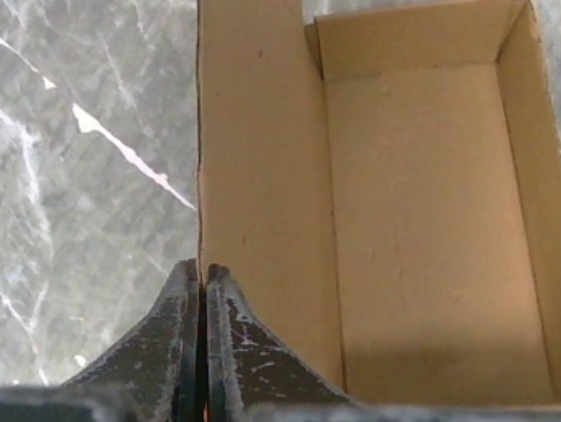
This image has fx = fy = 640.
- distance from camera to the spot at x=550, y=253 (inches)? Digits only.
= 11.5
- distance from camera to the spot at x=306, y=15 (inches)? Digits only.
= 14.0
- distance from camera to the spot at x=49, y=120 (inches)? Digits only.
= 14.3
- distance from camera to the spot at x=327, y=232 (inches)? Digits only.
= 12.2
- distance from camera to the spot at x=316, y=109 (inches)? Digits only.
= 12.5
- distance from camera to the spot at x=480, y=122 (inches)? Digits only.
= 12.9
